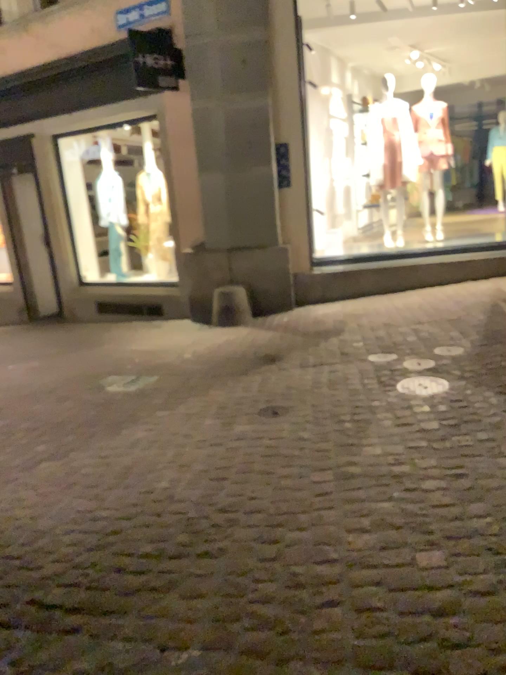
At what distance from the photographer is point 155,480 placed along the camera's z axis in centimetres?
275

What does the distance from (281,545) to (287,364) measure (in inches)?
92.2

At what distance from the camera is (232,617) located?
175 cm

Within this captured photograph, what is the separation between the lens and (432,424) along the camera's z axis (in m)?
2.93

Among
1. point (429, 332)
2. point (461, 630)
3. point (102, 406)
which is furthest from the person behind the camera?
point (429, 332)

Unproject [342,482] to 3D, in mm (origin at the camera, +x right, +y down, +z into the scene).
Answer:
(396, 664, 2477)

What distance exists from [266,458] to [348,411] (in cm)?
68

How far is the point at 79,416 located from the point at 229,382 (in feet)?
3.49

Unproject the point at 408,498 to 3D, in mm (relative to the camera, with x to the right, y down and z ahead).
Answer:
(625, 671, 2268)

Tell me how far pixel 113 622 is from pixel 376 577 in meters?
0.85

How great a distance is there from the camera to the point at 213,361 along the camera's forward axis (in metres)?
4.74

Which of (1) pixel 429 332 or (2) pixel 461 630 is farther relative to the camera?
(1) pixel 429 332

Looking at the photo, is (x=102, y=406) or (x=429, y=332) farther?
(x=429, y=332)

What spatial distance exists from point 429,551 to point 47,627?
1277 millimetres

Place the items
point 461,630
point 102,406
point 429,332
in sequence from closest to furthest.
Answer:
point 461,630 < point 102,406 < point 429,332

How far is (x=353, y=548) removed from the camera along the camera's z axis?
200 cm

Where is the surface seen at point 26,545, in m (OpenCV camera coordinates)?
(-0.91, 0.87, 2.30)

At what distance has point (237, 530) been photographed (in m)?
2.22

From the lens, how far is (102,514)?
8.13 feet

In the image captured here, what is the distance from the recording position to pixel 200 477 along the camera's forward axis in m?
2.72

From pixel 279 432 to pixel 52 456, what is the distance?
129cm

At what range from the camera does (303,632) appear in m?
1.64
